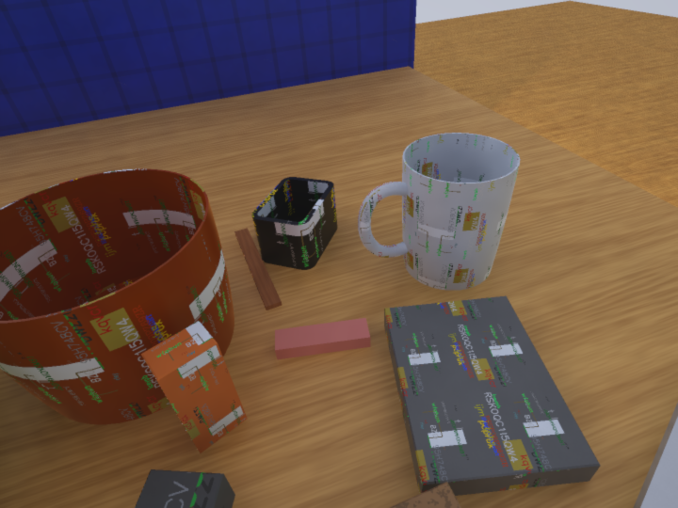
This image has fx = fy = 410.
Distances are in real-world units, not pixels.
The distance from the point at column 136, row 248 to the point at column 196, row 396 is 17.8 cm.
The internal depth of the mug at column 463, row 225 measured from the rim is 9.7 cm.
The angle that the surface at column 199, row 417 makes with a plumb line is 0 degrees.
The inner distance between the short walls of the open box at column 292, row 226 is 6.5 cm.
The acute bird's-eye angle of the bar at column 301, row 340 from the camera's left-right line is 7 degrees.
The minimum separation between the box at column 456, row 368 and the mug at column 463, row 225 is 2.8 cm.
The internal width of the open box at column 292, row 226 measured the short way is 4.3 cm.
